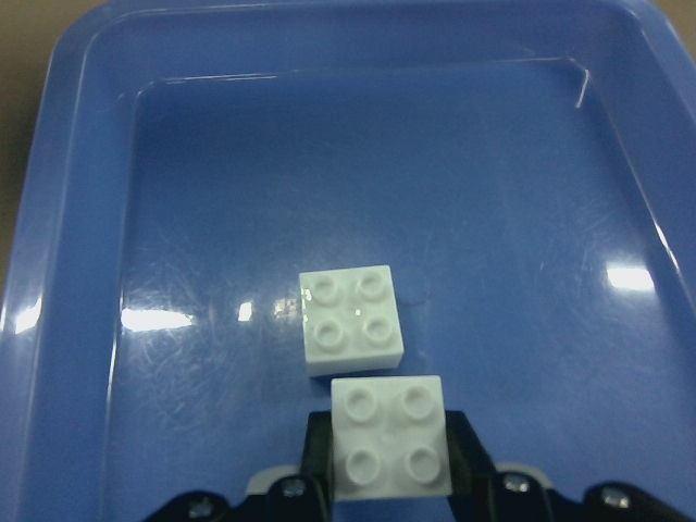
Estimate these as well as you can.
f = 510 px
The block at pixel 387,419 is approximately 3.1 centimeters in width.
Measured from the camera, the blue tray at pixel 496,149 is 22.6 centimeters away.
